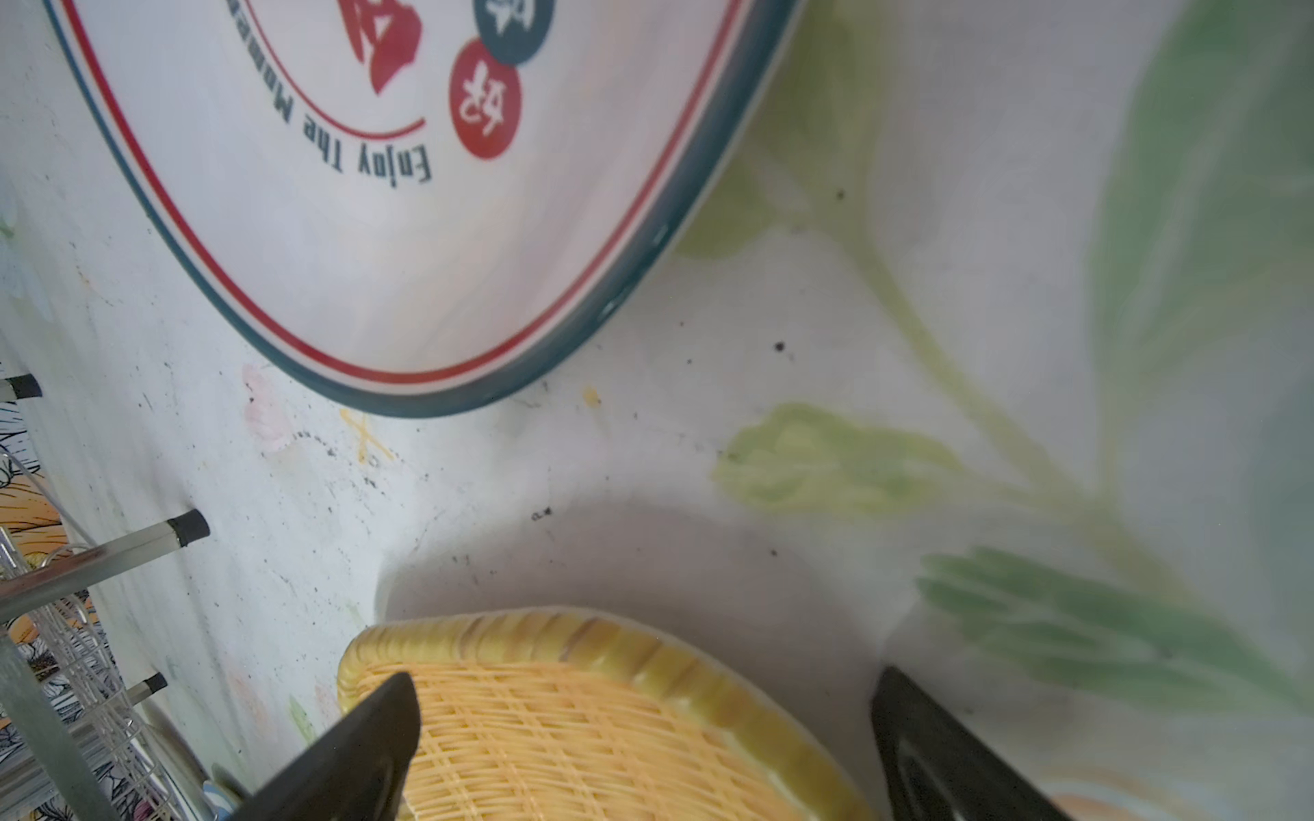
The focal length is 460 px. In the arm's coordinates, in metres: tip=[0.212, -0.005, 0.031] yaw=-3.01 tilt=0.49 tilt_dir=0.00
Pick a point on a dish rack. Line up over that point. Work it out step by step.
Dish rack: at (107, 555)
Going straight down, the gripper lands at: (647, 691)
Error right in the picture ≈ -0.298 m
Error up in the picture ≈ -0.061 m (measured parallel to the ground, though from here the point appears above the landing spot)
Picture right, in the arm's axes = (cos(yaw), sin(yaw)) = (cos(-3.01), sin(-3.01)) = (-0.991, -0.131)
Picture up, in the arm's axes = (-sin(yaw), cos(yaw)) = (0.131, -0.991)
Move = error right × picture right + error up × picture up = -0.298 × (-0.991, -0.131) + (-0.061) × (0.131, -0.991) = (0.287, 0.099) m
New position = tip + move = (0.212, -0.005) + (0.287, 0.099) = (0.499, 0.094) m
Distance to move = √(0.287² + 0.099²) = 0.304 m
Lined up already (within 0.02 m)? 0.304 ≥ 0.02, so no
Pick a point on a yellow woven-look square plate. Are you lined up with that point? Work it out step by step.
Yellow woven-look square plate: at (568, 711)
Going straight down, the gripper lands at: (647, 691)
Error right in the picture ≈ -0.022 m
Error up in the picture ≈ -0.018 m
Picture right, in the arm's axes = (cos(yaw), sin(yaw)) = (cos(-3.01), sin(-3.01)) = (-0.991, -0.131)
Picture up, in the arm's axes = (-sin(yaw), cos(yaw)) = (0.131, -0.991)
Move = error right × picture right + error up × picture up = -0.022 × (-0.991, -0.131) + (-0.018) × (0.131, -0.991) = (0.019, 0.021) m
New position = tip + move = (0.212, -0.005) + (0.019, 0.021) = (0.231, 0.016) m
Distance to move = √(0.019² + 0.021²) = 0.028 m
Lined up (within 0.02 m)? 0.028 ≥ 0.02, so no
